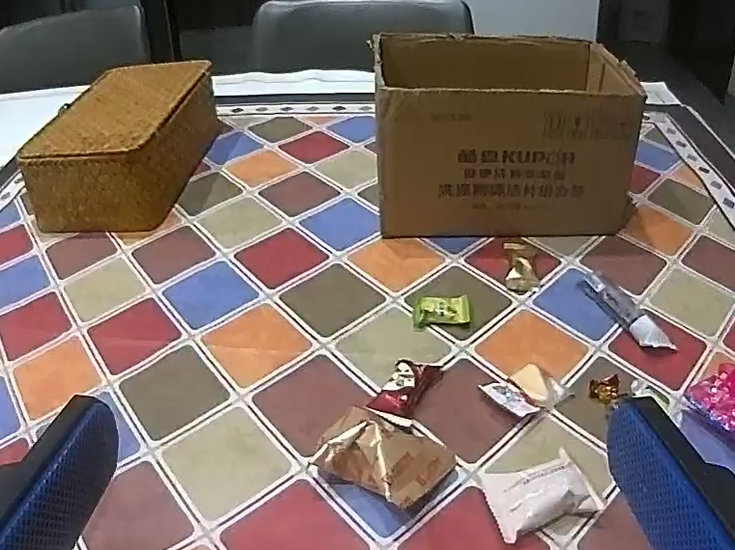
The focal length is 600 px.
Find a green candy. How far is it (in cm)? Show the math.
Pixel: (444, 313)
Edge pixels: (410, 313), (472, 313)
Size in the image = 472 - 410 = 62 px
Physical size ~ 4.9 cm
Depth = focal length * physical size / size in the image = 600 * 4.9 / 62 = 47.4 cm
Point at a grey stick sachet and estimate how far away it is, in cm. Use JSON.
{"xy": [628, 316], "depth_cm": 43.6}
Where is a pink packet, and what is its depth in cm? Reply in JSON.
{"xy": [729, 398], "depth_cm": 34.2}
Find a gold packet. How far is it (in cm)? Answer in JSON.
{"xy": [386, 457], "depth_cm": 32.0}
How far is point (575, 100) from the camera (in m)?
0.458
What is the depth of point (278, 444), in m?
0.371
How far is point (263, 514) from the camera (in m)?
0.327
